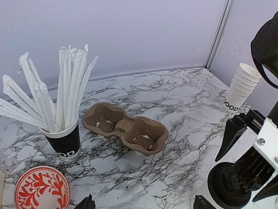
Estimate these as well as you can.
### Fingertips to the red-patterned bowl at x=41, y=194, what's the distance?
0.287 meters

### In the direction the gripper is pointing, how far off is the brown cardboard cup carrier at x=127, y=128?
0.285 meters

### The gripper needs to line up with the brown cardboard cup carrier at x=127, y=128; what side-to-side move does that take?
0.038 meters left

